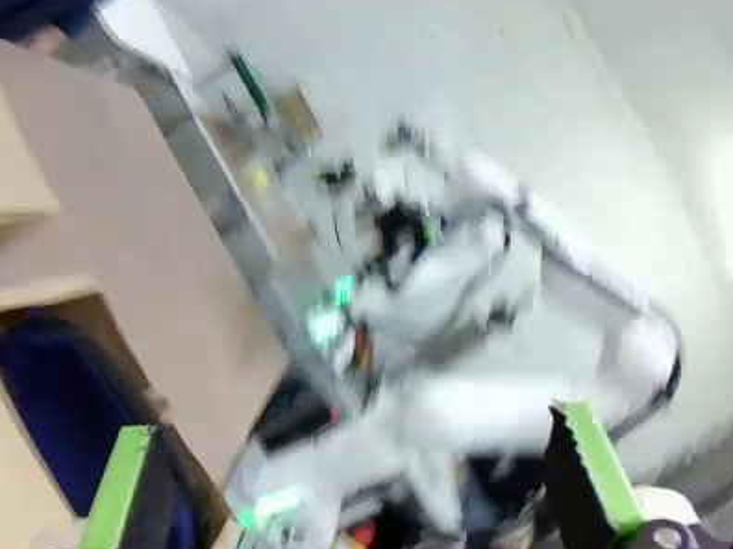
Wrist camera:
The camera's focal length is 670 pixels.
Prompt: What is the distance between the camera and the navy pouch located at (67,396)? Report lengths in m.
Response: Roughly 0.43 meters

Prompt: As seen in the photo, which lies farther from the camera: pixel (2,37) or pixel (337,109)?
Response: Pixel (337,109)

Prompt: Estimate depth: pixel (465,2). Report lengths in m.
Response: Roughly 3.35 meters

Prompt: What distance separates pixel (715,272) from the camera? Report lengths in m.
Response: Roughly 3.39 meters

Prompt: How far back from the lens is pixel (352,402)? Report lengths in m.
Response: Roughly 2.17 meters

Prompt: Distance of pixel (663,39) from the lens? Report lengths in m.
Response: Roughly 2.75 meters

Prompt: what is distance of pixel (371,60) to the camera
Report lengths in m.
Response: Roughly 3.36 meters

